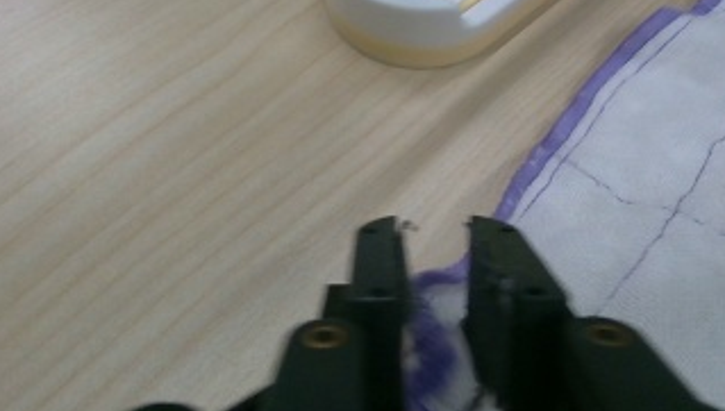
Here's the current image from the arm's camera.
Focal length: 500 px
Input: Give me the range from the camera to the surface at (669, 248).
Output: 12.5 centimeters
Input: The cloth at (710, 178) and the surface at (669, 248): distance?
Output: 3.3 centimeters
Input: How much farther from the camera is the cloth at (710, 178) than the surface at (380, 273)?
Output: 5.6 centimeters
Input: Give me the difference in range between the surface at (55, 96) and the surface at (705, 214), the first being farther.
Output: 3.6 centimeters
